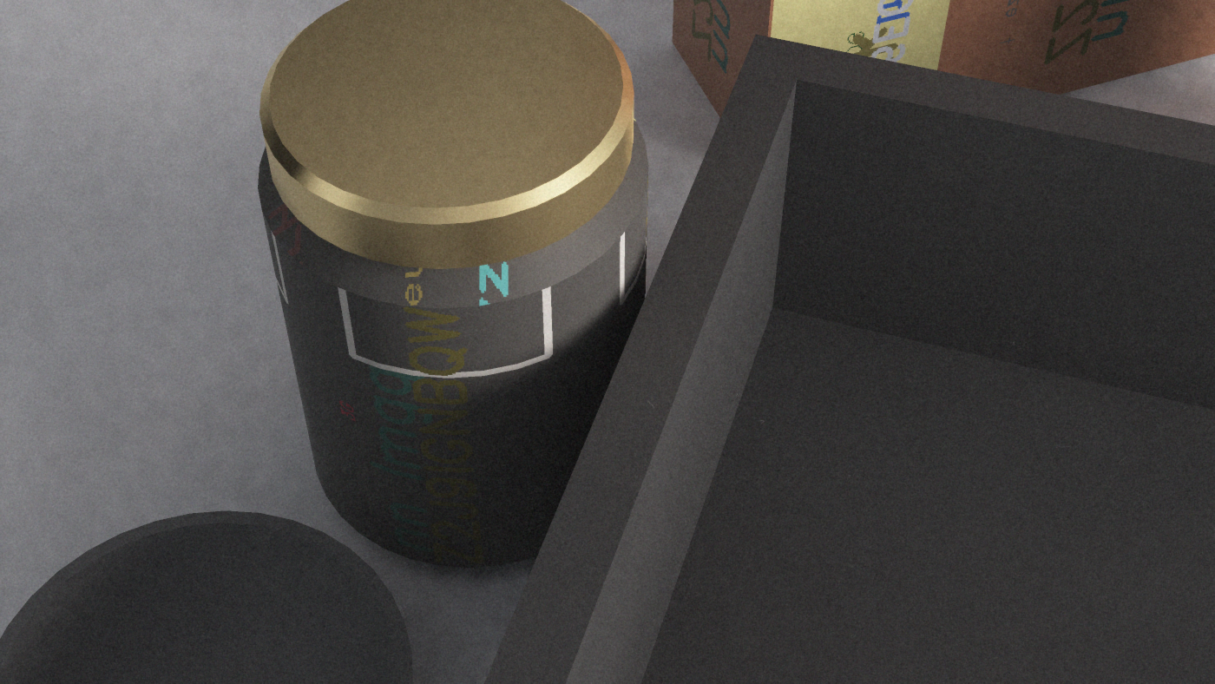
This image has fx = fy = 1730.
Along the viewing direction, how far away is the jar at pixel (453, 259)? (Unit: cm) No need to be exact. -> about 30 cm
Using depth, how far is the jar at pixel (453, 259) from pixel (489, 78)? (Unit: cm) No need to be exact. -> about 4 cm
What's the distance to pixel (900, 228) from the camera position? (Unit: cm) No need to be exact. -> about 39 cm
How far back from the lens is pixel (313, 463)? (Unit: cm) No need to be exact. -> about 40 cm
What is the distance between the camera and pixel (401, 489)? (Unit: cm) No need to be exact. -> about 35 cm
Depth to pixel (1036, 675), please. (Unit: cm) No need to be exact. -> about 36 cm
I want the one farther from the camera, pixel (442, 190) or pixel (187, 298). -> pixel (187, 298)
